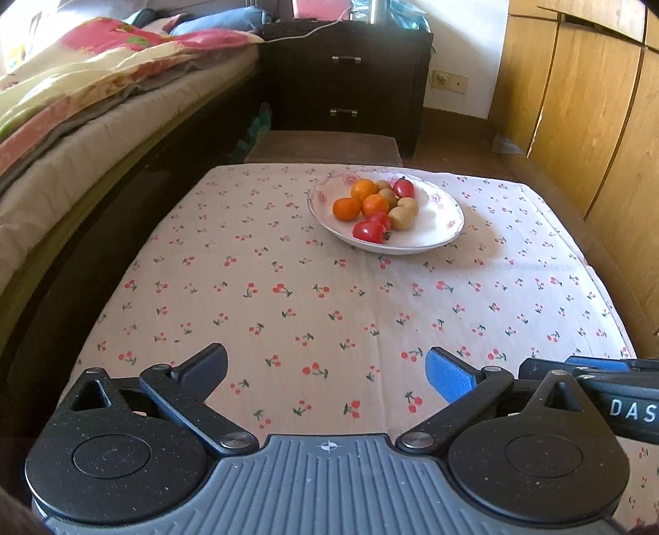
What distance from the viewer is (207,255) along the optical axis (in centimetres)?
31.7

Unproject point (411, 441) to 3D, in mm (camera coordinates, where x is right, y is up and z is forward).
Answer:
(18, -36, 60)

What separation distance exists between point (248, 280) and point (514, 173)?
126.8 cm

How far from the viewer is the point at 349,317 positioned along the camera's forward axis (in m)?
0.27

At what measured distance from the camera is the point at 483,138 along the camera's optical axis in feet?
4.29

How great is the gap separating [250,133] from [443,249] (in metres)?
0.76

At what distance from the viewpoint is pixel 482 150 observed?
4.088 ft

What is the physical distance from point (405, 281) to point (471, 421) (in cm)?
24.6

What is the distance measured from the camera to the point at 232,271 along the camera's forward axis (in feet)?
1.00

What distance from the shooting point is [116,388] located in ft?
0.24

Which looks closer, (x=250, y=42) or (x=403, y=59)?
(x=250, y=42)

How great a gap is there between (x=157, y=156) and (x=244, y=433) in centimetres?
45.2

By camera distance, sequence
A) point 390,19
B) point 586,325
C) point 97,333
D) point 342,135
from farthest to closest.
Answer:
point 390,19 > point 342,135 > point 586,325 > point 97,333

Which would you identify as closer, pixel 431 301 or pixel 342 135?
pixel 431 301

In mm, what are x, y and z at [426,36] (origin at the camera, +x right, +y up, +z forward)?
(321, 799, 745)

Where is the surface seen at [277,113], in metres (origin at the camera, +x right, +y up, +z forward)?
(-0.181, 0.590, 0.978)

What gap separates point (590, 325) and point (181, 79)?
72.9 centimetres

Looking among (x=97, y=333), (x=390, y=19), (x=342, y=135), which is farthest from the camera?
(x=390, y=19)

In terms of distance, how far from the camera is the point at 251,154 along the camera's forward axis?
0.52 m

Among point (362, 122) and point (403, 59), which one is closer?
point (403, 59)

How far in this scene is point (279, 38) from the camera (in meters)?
0.77

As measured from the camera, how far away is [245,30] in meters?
0.75

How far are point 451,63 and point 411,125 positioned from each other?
0.54 m
